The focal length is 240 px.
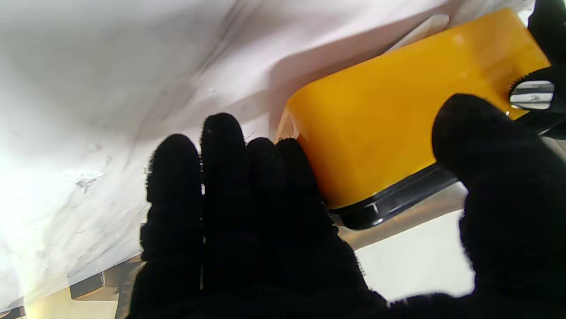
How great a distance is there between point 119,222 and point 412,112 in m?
0.303

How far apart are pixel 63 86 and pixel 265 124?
0.124 metres

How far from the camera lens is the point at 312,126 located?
12.4cm

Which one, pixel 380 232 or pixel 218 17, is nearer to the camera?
pixel 218 17

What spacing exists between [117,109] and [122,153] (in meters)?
0.045

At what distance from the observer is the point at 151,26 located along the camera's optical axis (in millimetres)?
83

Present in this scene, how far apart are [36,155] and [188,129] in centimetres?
7.3

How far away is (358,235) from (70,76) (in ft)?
1.694

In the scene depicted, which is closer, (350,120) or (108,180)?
(350,120)

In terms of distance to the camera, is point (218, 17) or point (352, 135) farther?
point (352, 135)

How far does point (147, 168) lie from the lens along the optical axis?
178mm

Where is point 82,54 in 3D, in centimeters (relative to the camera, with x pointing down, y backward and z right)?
(-3.6, -8.1, -6.8)

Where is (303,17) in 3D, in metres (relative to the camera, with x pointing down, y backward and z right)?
(-0.064, -0.108, 0.010)

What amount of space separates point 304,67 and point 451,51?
0.279 feet

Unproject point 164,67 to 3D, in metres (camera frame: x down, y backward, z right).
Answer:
(-0.039, -0.101, -0.050)

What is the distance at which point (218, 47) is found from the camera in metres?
0.104

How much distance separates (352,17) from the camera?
121mm

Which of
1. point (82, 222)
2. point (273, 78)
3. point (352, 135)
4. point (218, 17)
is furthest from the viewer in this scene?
point (82, 222)

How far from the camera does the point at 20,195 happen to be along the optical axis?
0.461 ft

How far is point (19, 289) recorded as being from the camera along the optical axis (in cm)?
37.7

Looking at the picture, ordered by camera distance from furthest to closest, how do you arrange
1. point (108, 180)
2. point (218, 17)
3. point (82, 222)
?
point (82, 222) → point (108, 180) → point (218, 17)

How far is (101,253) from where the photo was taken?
38.2 cm

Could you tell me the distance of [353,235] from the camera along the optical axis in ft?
1.663
